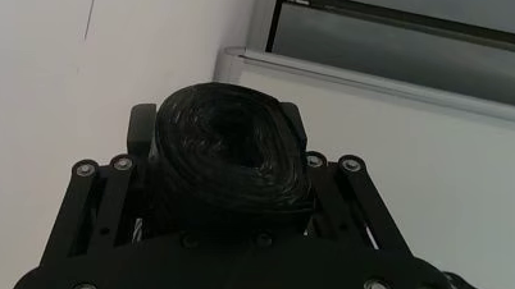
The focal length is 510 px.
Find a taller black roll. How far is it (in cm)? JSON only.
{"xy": [227, 152], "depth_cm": 15.2}
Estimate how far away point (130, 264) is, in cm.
12.2
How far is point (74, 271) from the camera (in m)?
0.120
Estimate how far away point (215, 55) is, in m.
0.897
